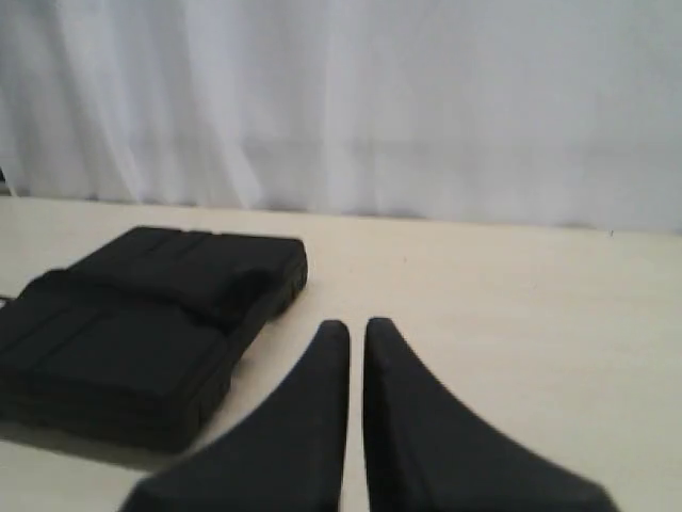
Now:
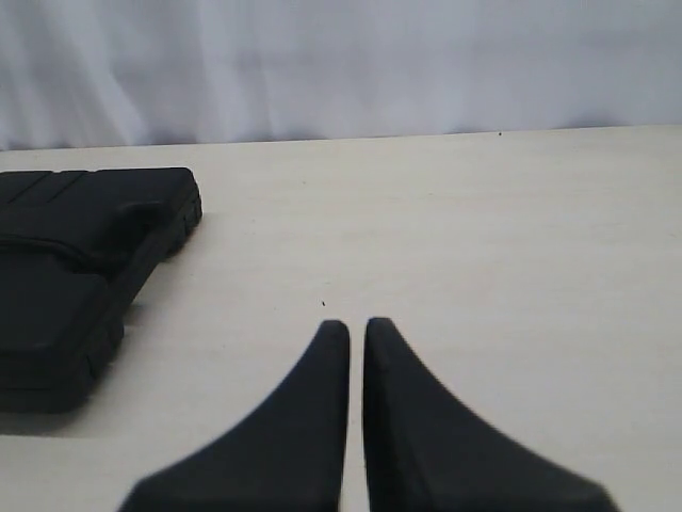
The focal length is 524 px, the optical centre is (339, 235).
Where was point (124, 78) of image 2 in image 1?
[251, 151]
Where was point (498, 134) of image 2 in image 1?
[608, 233]
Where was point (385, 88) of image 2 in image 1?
[491, 177]
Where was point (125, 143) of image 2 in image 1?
[243, 206]
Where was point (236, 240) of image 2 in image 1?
[335, 310]
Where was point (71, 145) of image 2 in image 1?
[197, 204]
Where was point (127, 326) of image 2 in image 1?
[233, 379]
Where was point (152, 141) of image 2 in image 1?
[267, 206]
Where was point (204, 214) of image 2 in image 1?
[308, 281]
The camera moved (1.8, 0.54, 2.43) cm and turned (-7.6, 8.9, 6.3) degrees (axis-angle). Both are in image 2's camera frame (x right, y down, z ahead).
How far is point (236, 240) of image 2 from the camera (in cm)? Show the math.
Same point in image 1: (335, 310)
Lens distortion: small
With the camera's turn undone = (335, 310) rotated by (7.6, -8.9, -6.3) degrees = (258, 245)
Parallax in x = 258 − 236 = 22 px
Pixels from centre = 258 − 339 = -81 px
Depth = (focal length × move right − pixels from centre × move ahead) / parallax = (524 × 1.8 − (-81) × 2.43) / 22 = (943.2 − (-196.83)) / 22 = 1140.03 / 22 = 51.8 cm
